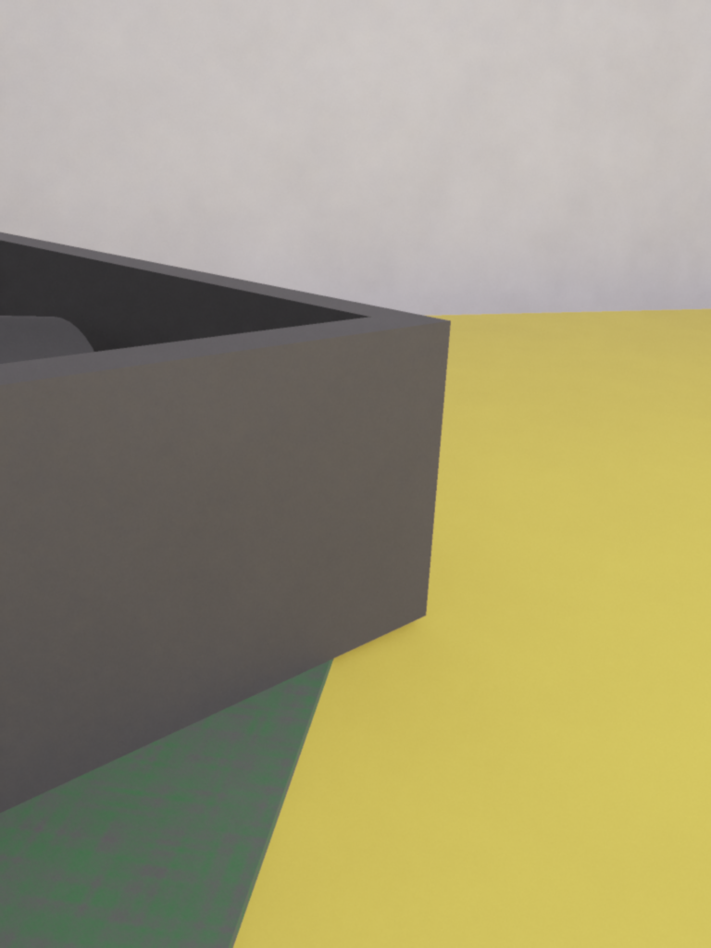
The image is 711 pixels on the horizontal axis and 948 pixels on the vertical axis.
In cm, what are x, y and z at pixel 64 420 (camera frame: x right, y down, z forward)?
(-4.7, -0.9, 16.5)

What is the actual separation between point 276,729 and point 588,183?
72.2 cm

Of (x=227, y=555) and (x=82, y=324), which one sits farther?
(x=82, y=324)

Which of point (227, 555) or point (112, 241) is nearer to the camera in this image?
point (227, 555)

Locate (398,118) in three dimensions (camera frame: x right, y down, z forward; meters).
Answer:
(0.032, -0.261, 0.746)

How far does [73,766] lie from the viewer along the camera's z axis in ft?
0.606

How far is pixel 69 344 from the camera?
277 mm

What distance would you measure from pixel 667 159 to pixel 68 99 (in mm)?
495

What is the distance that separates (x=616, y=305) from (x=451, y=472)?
21.96 inches

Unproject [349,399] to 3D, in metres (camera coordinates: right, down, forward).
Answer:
(-0.001, -0.016, 0.215)

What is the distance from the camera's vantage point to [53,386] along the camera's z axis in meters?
0.162

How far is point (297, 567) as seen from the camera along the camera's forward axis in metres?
0.216

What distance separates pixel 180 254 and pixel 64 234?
79mm

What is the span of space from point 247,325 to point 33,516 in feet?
0.362

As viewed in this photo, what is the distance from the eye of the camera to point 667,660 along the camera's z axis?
248mm

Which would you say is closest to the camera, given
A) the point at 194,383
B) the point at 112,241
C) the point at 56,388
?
the point at 56,388

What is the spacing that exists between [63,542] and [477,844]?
0.089m

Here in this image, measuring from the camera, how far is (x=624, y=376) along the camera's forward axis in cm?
56.1

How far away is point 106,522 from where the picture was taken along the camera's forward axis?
17.6 centimetres

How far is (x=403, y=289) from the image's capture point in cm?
79.1

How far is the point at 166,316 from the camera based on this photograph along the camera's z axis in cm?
28.5

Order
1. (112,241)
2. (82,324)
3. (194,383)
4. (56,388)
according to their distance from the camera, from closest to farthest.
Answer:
1. (56,388)
2. (194,383)
3. (82,324)
4. (112,241)
